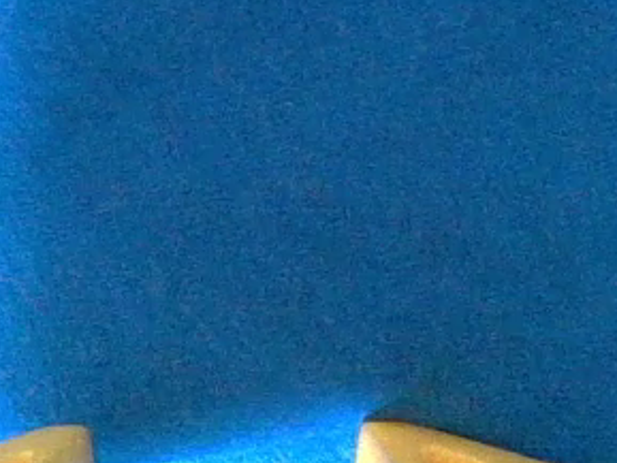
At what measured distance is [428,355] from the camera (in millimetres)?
91

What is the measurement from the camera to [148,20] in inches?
3.07

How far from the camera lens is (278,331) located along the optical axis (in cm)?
9.1

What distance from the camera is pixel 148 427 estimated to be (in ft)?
0.319

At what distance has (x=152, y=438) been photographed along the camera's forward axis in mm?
98

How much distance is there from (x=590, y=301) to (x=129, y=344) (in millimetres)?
48

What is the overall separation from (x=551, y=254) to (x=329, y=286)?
2.2 centimetres

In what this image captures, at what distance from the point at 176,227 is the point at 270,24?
23 mm

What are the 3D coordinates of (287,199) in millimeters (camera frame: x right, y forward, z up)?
(-2, 84, 3)

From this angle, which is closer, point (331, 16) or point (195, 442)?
point (331, 16)

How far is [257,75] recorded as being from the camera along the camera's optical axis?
0.260 ft

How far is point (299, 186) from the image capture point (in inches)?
3.28

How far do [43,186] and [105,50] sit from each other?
0.017 metres

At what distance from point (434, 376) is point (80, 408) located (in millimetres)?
40

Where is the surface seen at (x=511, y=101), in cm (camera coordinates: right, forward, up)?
(1.9, 8.0, 1.2)

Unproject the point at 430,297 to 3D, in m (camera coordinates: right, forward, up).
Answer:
(0.012, 0.088, -0.007)

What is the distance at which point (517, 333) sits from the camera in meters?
0.090

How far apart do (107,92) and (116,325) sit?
1.04 inches

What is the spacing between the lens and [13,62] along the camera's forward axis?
0.264 ft
